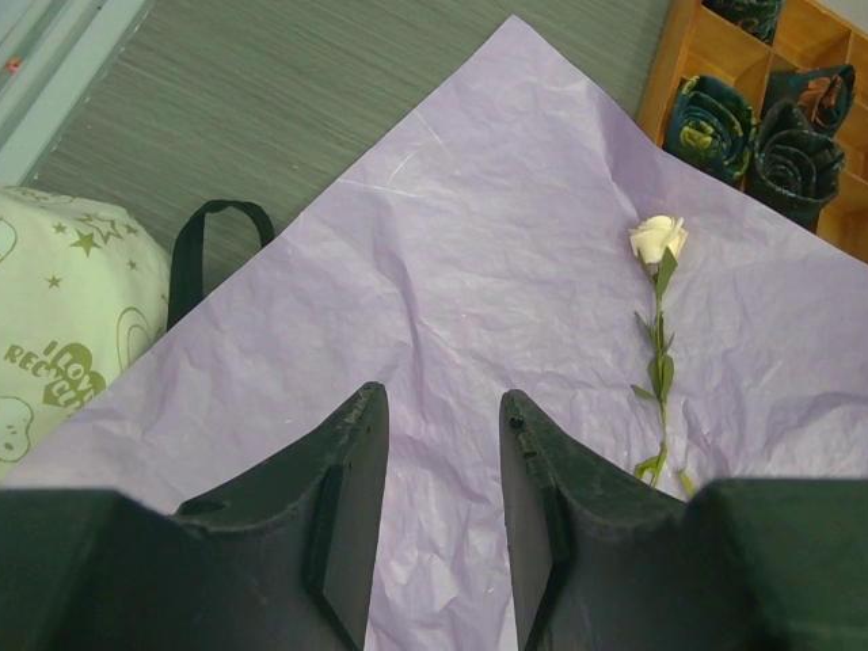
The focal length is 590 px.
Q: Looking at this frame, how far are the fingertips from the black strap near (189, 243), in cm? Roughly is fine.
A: 27 cm
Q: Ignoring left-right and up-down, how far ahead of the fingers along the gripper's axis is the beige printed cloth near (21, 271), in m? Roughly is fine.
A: 0.12 m
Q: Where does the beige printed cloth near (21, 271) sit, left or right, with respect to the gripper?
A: Left
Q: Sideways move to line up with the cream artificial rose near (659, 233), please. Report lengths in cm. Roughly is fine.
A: Right: 17 cm
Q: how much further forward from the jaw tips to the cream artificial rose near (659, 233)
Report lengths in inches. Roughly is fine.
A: 11 in
